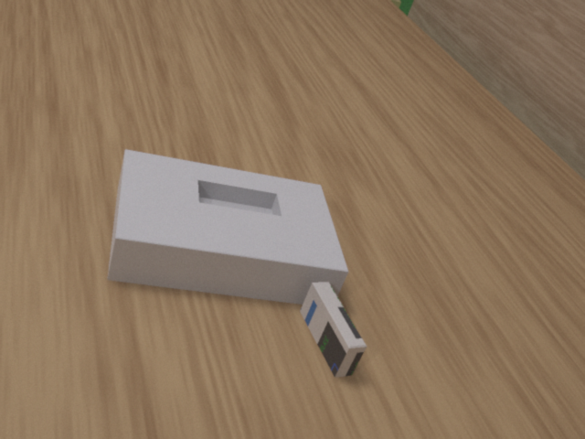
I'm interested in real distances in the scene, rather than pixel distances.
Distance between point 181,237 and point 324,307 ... 9 cm
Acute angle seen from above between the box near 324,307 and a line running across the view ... 67 deg
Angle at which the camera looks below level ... 33 deg
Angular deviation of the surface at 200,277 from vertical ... 0 deg
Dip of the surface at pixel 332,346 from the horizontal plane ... 90 deg
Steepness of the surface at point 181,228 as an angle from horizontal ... 0 deg
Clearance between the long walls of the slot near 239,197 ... 3 cm
